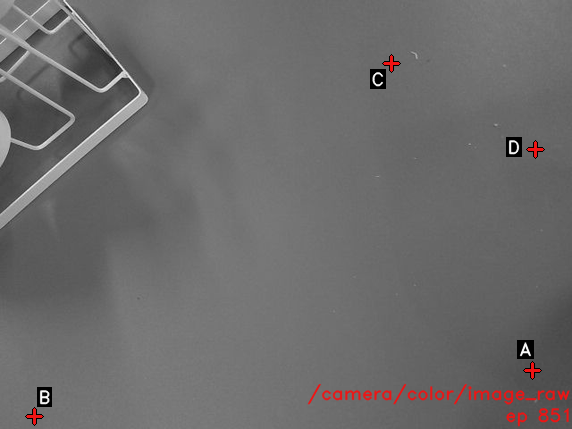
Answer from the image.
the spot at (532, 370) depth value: 11.6 in
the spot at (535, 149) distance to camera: 12.5 in
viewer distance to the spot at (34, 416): 12.9 in
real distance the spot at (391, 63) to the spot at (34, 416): 15.9 in
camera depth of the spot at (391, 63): 13.4 in
